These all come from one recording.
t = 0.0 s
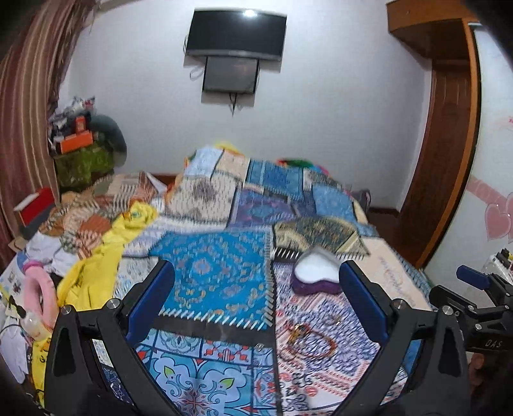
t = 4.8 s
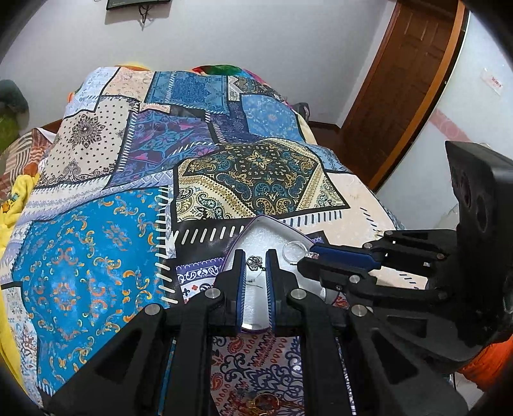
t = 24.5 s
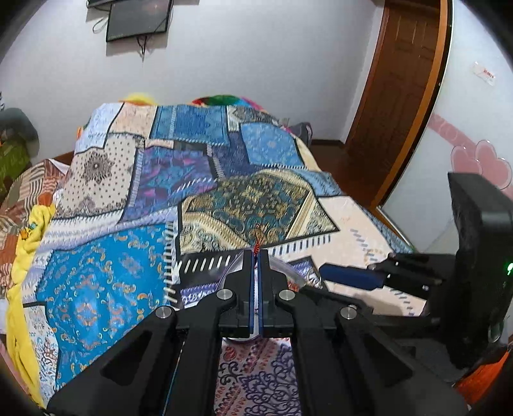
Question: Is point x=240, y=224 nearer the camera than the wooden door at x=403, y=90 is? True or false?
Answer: True.

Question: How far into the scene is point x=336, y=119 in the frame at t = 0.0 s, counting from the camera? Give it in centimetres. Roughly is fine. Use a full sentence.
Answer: The distance from the camera to point x=336, y=119 in the frame at t = 0.0 s is 151 cm.

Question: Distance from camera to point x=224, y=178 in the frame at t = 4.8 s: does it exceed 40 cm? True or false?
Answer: False.

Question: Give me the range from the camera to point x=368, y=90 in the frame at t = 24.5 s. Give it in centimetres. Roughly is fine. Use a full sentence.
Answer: Point x=368, y=90 in the frame at t = 24.5 s has a depth from the camera of 155 cm.

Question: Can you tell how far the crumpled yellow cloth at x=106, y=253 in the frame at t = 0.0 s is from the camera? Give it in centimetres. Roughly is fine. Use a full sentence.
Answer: The photo places the crumpled yellow cloth at x=106, y=253 in the frame at t = 0.0 s at a depth of 37 cm.

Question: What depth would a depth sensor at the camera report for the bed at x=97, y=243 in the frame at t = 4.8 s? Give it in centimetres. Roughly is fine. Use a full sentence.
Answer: The camera is separated from the bed at x=97, y=243 in the frame at t = 4.8 s by 15 cm.

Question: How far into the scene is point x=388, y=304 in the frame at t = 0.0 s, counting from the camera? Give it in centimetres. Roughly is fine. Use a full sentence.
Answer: Measured from the camera, point x=388, y=304 in the frame at t = 0.0 s is 6 cm away.

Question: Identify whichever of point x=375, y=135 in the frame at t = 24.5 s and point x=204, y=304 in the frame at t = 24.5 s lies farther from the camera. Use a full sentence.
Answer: In terms of distance to the camera, between point x=375, y=135 in the frame at t = 24.5 s and point x=204, y=304 in the frame at t = 24.5 s the larger belongs to point x=375, y=135 in the frame at t = 24.5 s.

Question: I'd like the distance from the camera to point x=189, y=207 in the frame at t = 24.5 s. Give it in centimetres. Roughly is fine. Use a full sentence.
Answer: As far as I can tell, point x=189, y=207 in the frame at t = 24.5 s is 28 cm from the camera.

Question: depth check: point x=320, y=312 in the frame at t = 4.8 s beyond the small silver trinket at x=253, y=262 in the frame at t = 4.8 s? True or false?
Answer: False.

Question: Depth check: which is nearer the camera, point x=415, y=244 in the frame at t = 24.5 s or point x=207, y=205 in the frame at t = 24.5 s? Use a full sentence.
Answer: Comparing point x=415, y=244 in the frame at t = 24.5 s and point x=207, y=205 in the frame at t = 24.5 s, the smaller distance from the camera belongs to point x=207, y=205 in the frame at t = 24.5 s.

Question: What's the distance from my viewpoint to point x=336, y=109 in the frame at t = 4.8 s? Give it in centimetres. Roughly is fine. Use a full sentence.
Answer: The photo places point x=336, y=109 in the frame at t = 4.8 s at a depth of 190 cm.

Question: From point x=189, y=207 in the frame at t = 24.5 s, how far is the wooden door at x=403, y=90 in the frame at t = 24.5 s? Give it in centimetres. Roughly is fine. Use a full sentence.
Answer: The Euclidean distance from point x=189, y=207 in the frame at t = 24.5 s to the wooden door at x=403, y=90 in the frame at t = 24.5 s measures 200 cm.

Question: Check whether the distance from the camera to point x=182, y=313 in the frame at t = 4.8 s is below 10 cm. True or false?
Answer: True.

